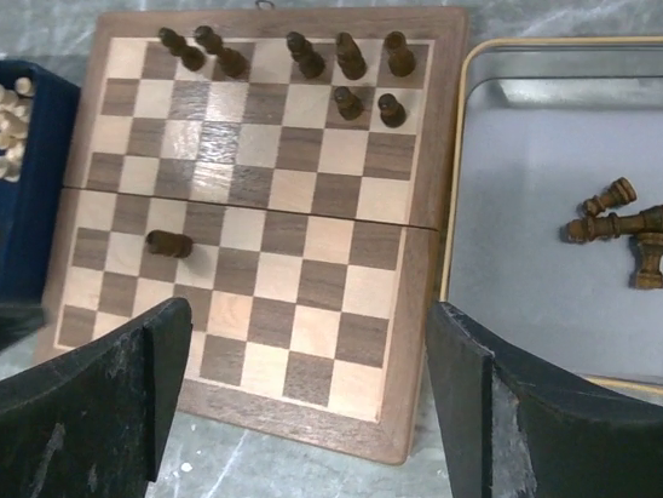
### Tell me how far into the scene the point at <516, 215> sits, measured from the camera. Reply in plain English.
The point at <516, 215> lies at roughly 13.0 in from the camera.

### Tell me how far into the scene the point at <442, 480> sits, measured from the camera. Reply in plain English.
The point at <442, 480> lies at roughly 12.9 in from the camera.

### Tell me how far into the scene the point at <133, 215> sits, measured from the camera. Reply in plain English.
The point at <133, 215> lies at roughly 15.1 in from the camera.

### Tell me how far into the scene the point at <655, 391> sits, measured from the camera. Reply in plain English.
The point at <655, 391> lies at roughly 11.5 in from the camera.

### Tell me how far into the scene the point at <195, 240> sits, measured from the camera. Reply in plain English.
The point at <195, 240> lies at roughly 14.5 in from the camera.

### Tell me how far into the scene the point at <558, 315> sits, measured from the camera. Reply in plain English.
The point at <558, 315> lies at roughly 12.5 in from the camera.

